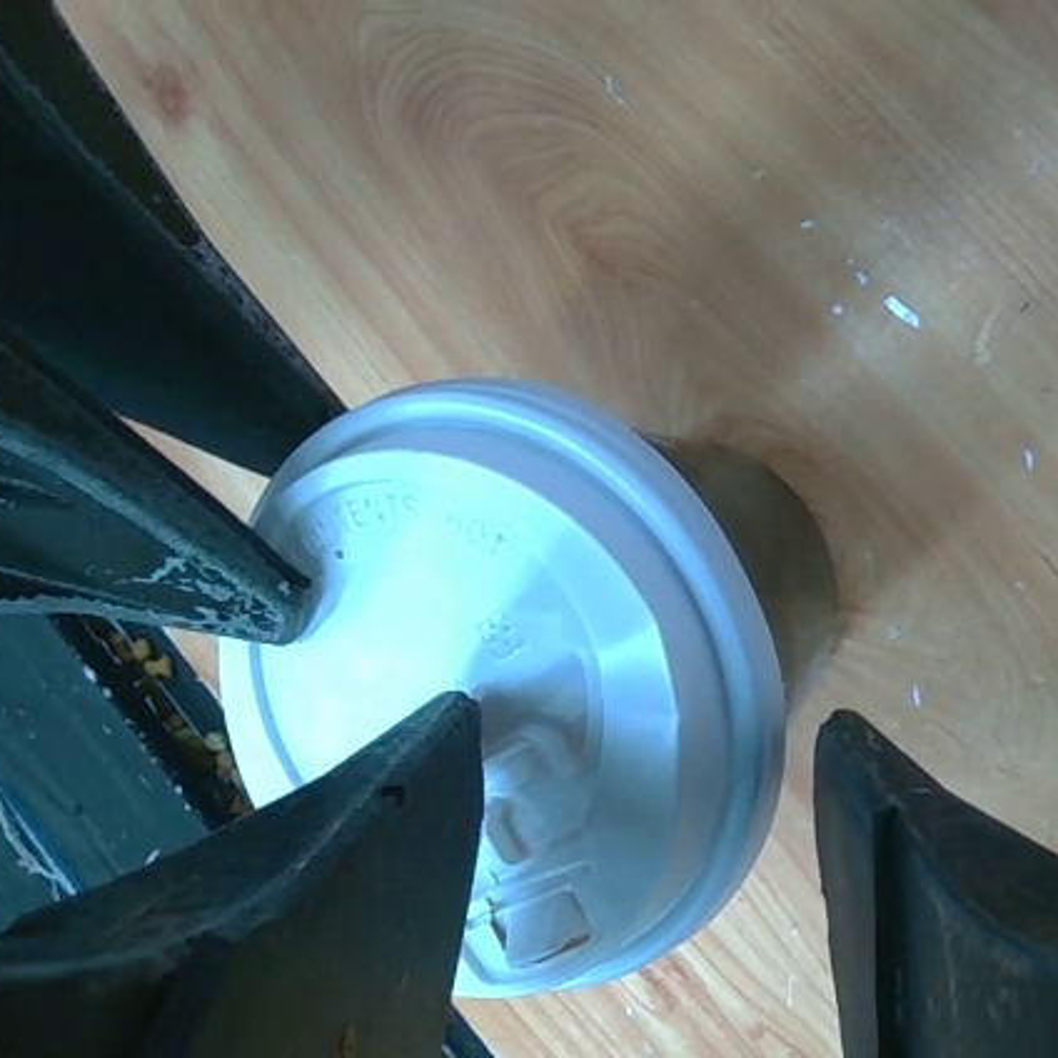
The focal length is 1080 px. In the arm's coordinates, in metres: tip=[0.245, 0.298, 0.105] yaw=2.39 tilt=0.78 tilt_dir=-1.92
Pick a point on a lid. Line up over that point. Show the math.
Lid: at (512, 555)
Spot straight below the gripper: (647, 722)
Offset right in the image ≈ -0.013 m
Offset up in the image ≈ 0.025 m
Image right, in the arm's axes = (cos(yaw), sin(yaw)) = (cos(2.39), sin(2.39)) = (-0.731, 0.683)
Image up, in the arm's axes = (-sin(yaw), cos(yaw)) = (-0.683, -0.731)
Move = offset right * image right + offset up * image up = -0.013 * (-0.731, 0.683) + 0.025 * (-0.683, -0.731) = (-0.008, -0.027) m
Target = tip + move = (0.245, 0.298) + (-0.008, -0.027) = (0.237, 0.271) m
Length of the move = sqrt((-0.008)^2 + (-0.027)^2) = 0.028 m
Lined up before moving (within 0.02 m)? 0.028 >= 0.02, so no
